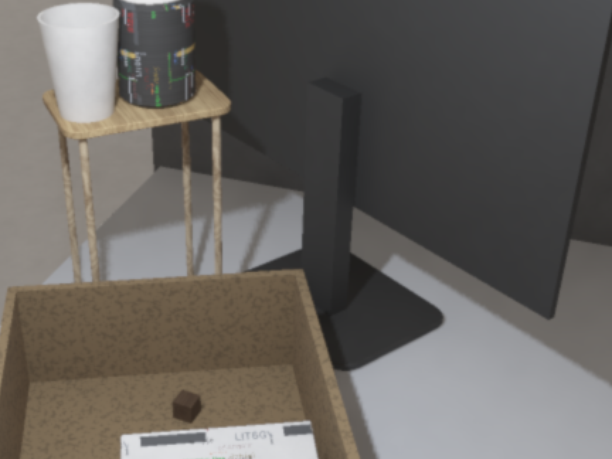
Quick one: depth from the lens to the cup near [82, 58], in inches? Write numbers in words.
Thirty-four inches.
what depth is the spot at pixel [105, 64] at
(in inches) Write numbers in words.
Thirty-four inches.
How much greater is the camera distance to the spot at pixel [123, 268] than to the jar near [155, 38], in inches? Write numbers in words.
Twelve inches.
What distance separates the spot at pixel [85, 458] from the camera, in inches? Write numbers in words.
Thirty-five inches.
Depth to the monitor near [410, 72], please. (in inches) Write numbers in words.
Thirty-six inches.
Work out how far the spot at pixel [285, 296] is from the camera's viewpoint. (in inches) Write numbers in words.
Thirty-nine inches.
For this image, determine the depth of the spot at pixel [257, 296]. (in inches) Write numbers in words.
Thirty-nine inches.
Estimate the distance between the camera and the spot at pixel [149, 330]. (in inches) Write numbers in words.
Thirty-nine inches.
